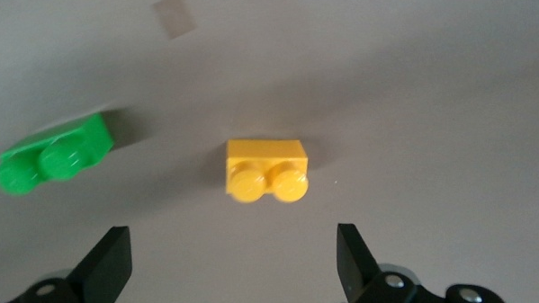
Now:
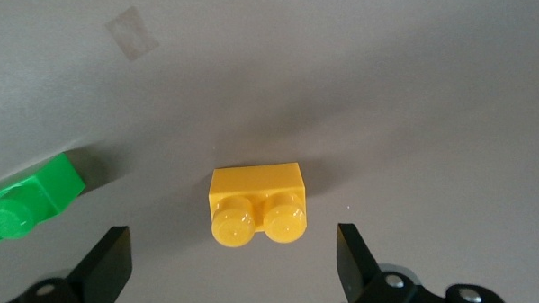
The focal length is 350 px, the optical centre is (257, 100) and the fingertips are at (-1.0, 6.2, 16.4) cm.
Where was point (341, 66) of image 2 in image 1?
[345, 63]
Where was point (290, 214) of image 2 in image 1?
[294, 178]
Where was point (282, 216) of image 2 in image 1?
[288, 180]
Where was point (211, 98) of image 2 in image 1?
[234, 78]
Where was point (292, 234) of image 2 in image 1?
[296, 194]
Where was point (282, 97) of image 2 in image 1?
[294, 84]
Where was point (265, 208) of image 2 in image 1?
[274, 172]
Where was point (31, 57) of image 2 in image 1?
[81, 26]
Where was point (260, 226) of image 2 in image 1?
[269, 187]
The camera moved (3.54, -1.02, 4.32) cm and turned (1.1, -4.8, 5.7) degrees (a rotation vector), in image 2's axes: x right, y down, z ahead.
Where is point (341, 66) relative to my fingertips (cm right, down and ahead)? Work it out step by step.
Same point in image 1: (345, 63)
Lens distortion: small
With the camera's turn undone = (345, 63) rotated by (-1.1, 4.8, -5.7) degrees = (373, 59)
Shift in x = 373 - 341 = 32 px
Pixels from centre = 373 - 257 = 116 px
Depth = (focal length × move right - pixels from centre × move ahead) / shift = (350 × 3.54 - 116 × 4.32) / 32 = (1239 - 501.12) / 32 = 737.88 / 32 = 23.1 cm
Right of the camera = (x - centre x) × depth / focal length = (341 - 257) × 23.1 / 350 = 5.5 cm
Down from the camera = (y - centre y) × depth / focal length = (66 - 100) × 23.1 / 350 = -2.2 cm
Offset = (right, down, depth) - fingertips = (5.5, -2.2, 23.1) - (-1.0, 6.2, 16.4) = (6.5, -8.4, 6.7) cm
Would closing now pinch that exact spot? no
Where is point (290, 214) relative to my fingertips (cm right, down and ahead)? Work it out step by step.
Same point in image 1: (294, 178)
Lens distortion: small
With the camera's turn undone = (294, 178) rotated by (-1.1, 4.8, -5.7) degrees = (332, 181)
Shift in x = 332 - 290 = 42 px
Pixels from centre = 332 - 257 = 75 px
Depth = (focal length × move right - pixels from centre × move ahead) / shift = (350 × 3.54 - 75 × 4.32) / 42 = (1239 - 324) / 42 = 915 / 42 = 21.8 cm
Right of the camera = (x - centre x) × depth / focal length = (290 - 257) × 21.8 / 350 = 2.1 cm
Down from the camera = (y - centre y) × depth / focal length = (214 - 100) × 21.8 / 350 = 7.1 cm
Offset = (right, down, depth) - fingertips = (2.1, 7.1, 21.8) - (-1.0, 6.2, 16.4) = (3.1, 0.9, 5.4) cm
Would closing now pinch that exact spot? no
